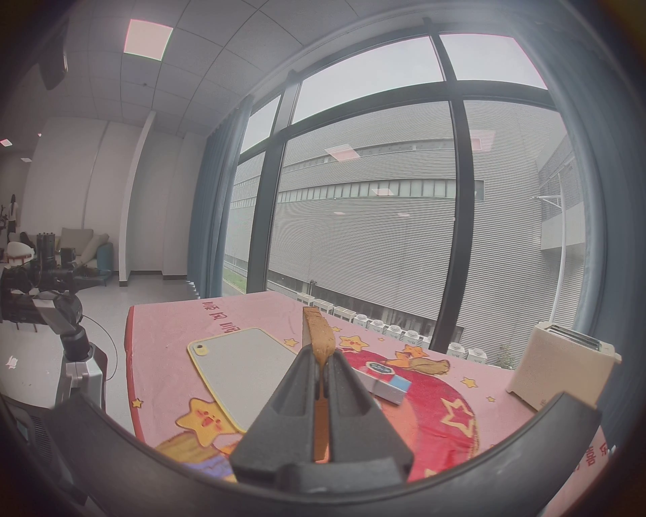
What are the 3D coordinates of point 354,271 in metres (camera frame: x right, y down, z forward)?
(0.199, 0.080, 1.062)

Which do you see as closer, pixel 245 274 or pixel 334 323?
pixel 334 323

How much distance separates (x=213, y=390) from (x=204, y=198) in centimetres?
257.8

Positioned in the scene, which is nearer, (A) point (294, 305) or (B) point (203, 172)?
(A) point (294, 305)

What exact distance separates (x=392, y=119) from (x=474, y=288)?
107.6 cm

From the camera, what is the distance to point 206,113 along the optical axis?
198.8 cm

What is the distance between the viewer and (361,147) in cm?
103.1

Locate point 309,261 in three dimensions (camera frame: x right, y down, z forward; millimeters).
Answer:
(-91, 22, 1291)

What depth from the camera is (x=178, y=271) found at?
8.799ft

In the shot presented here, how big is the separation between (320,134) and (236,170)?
1167 mm

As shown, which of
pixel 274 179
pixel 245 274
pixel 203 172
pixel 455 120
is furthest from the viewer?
pixel 203 172

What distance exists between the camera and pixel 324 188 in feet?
3.994

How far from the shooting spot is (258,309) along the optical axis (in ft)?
1.895

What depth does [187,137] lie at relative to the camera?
235.8cm

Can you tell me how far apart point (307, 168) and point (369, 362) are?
1.396m

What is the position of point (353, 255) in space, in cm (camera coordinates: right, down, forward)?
(19.6, -1.7, 106.7)

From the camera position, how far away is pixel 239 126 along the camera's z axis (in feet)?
5.670

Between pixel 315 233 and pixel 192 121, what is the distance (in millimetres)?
3259

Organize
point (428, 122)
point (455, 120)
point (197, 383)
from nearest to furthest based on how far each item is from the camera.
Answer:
1. point (197, 383)
2. point (455, 120)
3. point (428, 122)

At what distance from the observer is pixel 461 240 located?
23.07 inches

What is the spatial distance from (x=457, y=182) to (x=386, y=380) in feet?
2.933

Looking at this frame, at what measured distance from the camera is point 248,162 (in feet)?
6.028

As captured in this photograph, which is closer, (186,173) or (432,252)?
(432,252)
